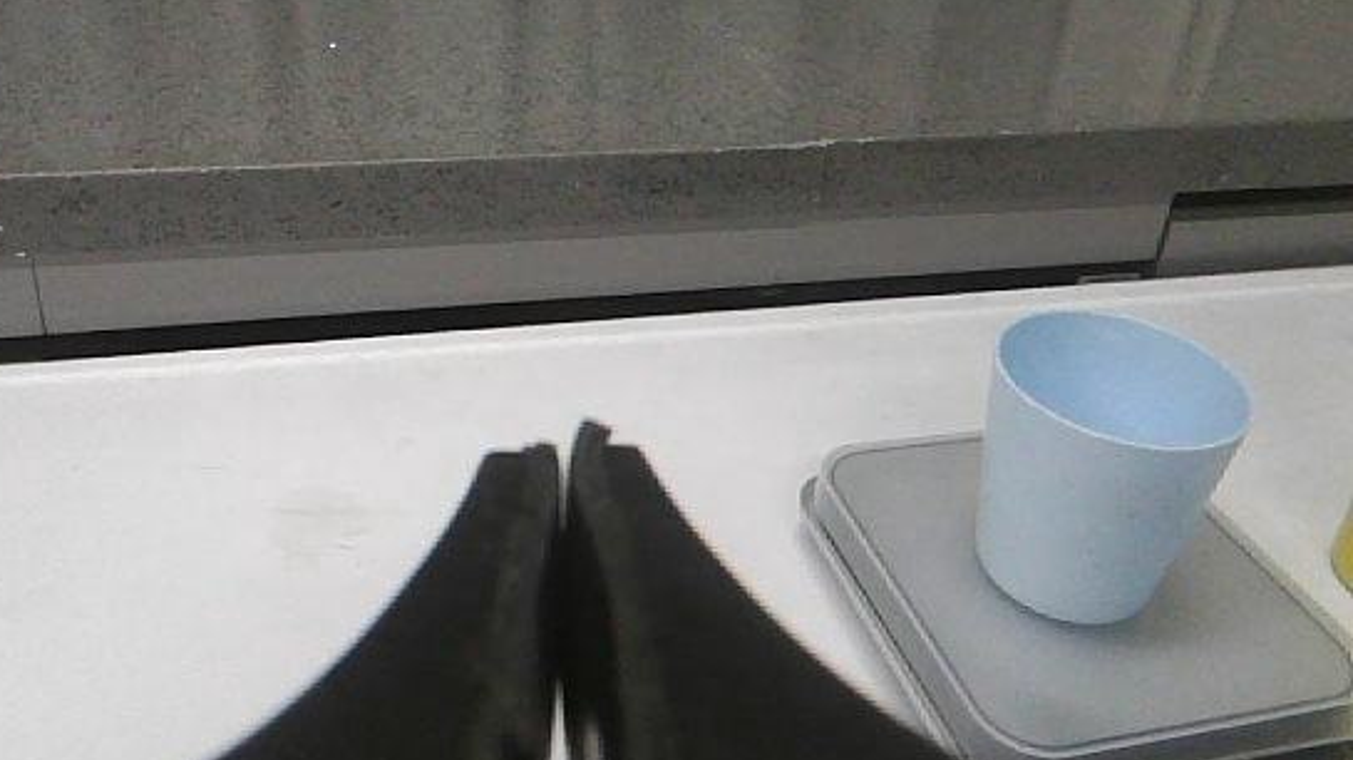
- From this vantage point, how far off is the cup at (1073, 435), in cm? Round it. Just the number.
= 36
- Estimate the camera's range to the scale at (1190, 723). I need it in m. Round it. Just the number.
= 0.37
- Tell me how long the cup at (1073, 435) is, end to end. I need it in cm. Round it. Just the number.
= 10
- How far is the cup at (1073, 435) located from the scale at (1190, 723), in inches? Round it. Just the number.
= 4
